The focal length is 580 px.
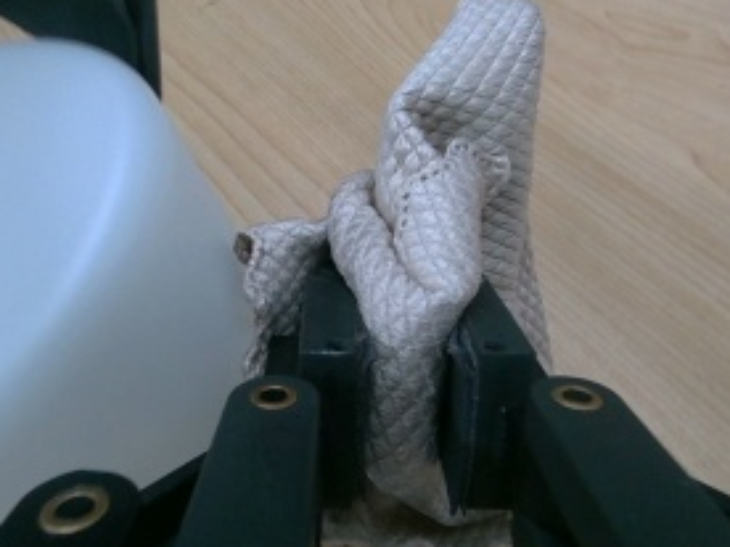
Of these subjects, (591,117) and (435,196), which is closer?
(435,196)

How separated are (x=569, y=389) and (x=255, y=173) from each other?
0.634 ft

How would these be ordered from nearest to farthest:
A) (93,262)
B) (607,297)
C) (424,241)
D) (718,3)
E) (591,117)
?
(93,262)
(424,241)
(607,297)
(591,117)
(718,3)

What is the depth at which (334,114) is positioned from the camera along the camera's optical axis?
0.826 feet

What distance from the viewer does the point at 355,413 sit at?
74mm

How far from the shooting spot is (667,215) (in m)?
0.189

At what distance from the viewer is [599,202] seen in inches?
7.76

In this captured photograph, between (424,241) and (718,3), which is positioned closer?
(424,241)

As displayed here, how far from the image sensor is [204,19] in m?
0.324

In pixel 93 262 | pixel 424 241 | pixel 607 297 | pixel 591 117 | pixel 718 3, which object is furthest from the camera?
pixel 718 3

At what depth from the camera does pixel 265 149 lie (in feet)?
0.815

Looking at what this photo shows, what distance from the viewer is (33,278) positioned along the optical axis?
61mm

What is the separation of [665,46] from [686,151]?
6.0cm

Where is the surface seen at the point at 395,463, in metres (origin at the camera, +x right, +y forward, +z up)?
(0.004, 0.082, -0.027)

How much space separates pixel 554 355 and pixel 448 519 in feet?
0.303

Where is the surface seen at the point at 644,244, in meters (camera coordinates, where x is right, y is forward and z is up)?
(0.088, 0.184, 0.009)

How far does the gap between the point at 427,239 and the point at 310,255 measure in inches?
0.83

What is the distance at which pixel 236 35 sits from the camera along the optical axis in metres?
0.307

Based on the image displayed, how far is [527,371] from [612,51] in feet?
0.691

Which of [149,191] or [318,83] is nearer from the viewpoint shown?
[149,191]

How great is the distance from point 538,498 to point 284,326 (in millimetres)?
45

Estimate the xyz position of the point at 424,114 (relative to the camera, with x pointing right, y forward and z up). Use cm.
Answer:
(0.9, 8.7, 2.4)

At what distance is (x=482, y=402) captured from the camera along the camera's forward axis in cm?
7.3
